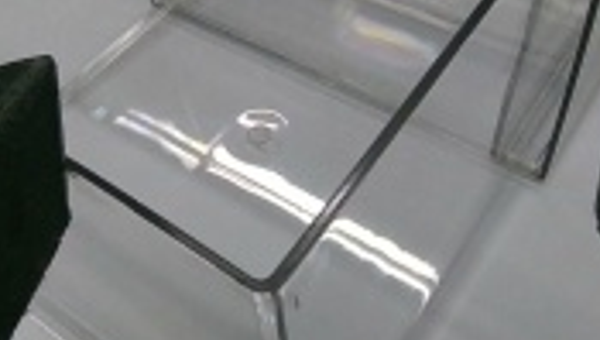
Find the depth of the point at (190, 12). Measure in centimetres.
It's roughly 27.6 centimetres from the lens.
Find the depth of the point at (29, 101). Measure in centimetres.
It's roughly 8.3 centimetres from the lens.
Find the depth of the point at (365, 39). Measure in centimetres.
It's roughly 26.5 centimetres from the lens.
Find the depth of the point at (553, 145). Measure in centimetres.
It's roughly 20.6 centimetres from the lens.
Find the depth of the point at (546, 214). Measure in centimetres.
It's roughly 21.7 centimetres from the lens.
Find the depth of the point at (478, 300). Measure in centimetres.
It's roughly 20.1 centimetres from the lens.
